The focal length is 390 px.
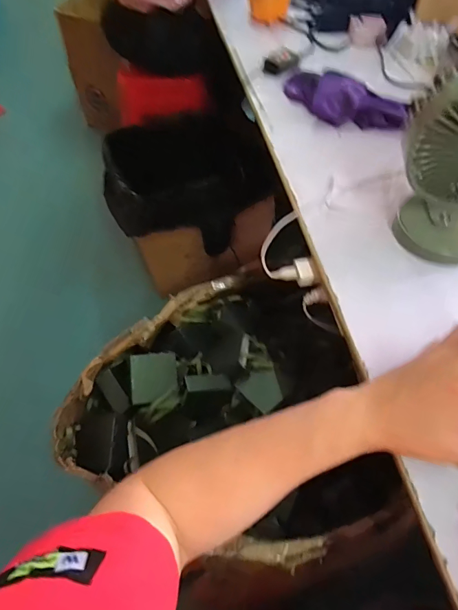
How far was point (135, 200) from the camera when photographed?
3.528ft

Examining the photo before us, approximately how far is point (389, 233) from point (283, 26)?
73.3 centimetres

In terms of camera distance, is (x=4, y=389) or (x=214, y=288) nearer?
(x=214, y=288)

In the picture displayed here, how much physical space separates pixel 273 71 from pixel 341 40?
0.217 metres

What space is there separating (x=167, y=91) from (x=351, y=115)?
0.860 m

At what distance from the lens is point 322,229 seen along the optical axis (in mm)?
576

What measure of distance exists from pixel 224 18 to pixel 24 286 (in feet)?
4.328

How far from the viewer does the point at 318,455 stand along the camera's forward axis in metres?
0.320

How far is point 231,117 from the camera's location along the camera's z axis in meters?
1.089

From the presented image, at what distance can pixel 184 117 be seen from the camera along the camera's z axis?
1.026 m

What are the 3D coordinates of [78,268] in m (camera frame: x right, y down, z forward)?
(-0.699, -0.171, 1.817)

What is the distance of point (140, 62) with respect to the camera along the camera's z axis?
4.166 ft

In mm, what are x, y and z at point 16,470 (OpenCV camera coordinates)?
(-845, 659, 1557)

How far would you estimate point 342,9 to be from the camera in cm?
105.3

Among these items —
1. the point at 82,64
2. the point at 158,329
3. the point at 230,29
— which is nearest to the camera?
the point at 158,329

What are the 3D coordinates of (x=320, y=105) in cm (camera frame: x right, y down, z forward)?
(16.7, -36.5, 71.4)

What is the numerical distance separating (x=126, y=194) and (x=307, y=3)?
72.5cm

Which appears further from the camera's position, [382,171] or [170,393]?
[170,393]

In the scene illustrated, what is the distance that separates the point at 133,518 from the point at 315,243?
0.427 m

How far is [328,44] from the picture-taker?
917 millimetres

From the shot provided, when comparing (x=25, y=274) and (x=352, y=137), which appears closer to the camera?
(x=352, y=137)

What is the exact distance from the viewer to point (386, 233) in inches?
22.22

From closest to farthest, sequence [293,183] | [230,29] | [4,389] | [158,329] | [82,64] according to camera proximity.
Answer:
[293,183], [158,329], [230,29], [4,389], [82,64]
